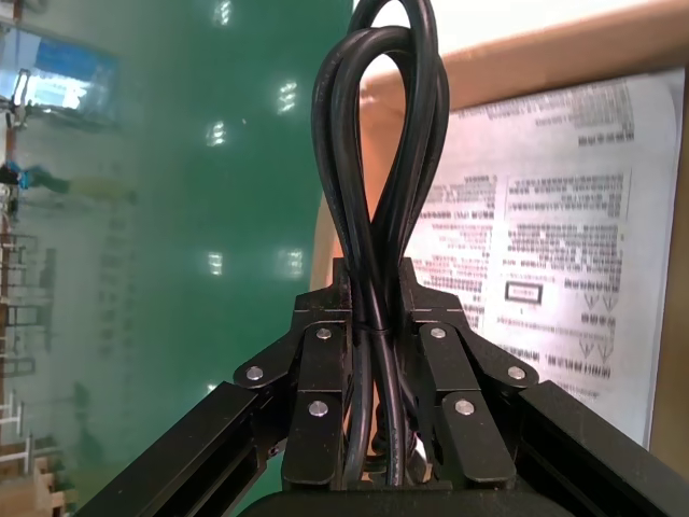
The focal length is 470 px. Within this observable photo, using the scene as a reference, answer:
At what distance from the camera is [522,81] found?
0.723ft

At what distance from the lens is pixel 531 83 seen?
22.0 centimetres

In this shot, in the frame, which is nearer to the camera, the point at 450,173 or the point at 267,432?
the point at 267,432

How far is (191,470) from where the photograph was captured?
82mm

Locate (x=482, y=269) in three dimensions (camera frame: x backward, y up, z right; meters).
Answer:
(-0.248, -0.006, 0.073)

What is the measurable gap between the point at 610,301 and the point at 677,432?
0.183ft

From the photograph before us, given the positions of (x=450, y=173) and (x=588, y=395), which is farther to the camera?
(x=450, y=173)

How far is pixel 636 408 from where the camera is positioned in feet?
0.627

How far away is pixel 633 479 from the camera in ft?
0.251

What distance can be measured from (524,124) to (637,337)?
0.365 feet

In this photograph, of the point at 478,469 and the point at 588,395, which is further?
the point at 588,395

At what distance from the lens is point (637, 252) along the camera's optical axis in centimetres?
19.2

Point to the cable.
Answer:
(379, 128)

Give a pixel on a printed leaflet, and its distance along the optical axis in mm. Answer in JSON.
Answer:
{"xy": [558, 236], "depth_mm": 218}

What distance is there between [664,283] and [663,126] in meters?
0.063

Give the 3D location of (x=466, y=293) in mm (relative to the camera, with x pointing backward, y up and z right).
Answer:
(-254, -19, 67)

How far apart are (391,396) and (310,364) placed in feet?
0.141

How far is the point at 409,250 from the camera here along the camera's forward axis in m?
0.285

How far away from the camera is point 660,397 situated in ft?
0.607
